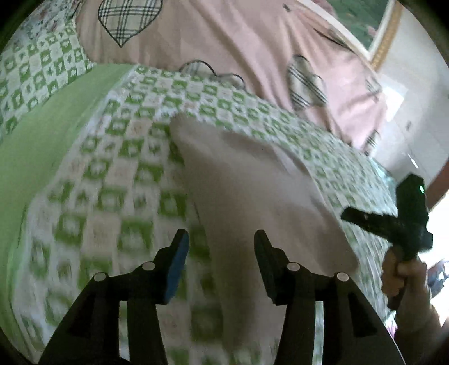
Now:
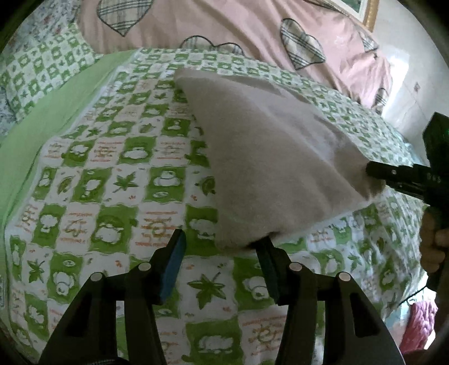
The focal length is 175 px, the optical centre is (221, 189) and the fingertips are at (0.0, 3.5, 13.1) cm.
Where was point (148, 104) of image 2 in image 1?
[140, 160]
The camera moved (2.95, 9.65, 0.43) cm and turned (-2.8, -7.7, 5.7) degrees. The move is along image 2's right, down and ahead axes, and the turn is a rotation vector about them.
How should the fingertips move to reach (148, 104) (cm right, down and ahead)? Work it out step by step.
Match in image 1: (140, 160)
Lens distortion: too large to triangulate
Depth by eye ≈ 24.2 cm
Right of the camera ≈ -11.9 cm
Down from the camera ≈ -14.0 cm
Offset = (right, down, depth) - fingertips = (-11.9, -14.0, 24.2) - (0.0, 3.5, 13.1) = (-11.9, -17.5, 11.1) cm
Between the fingers? no
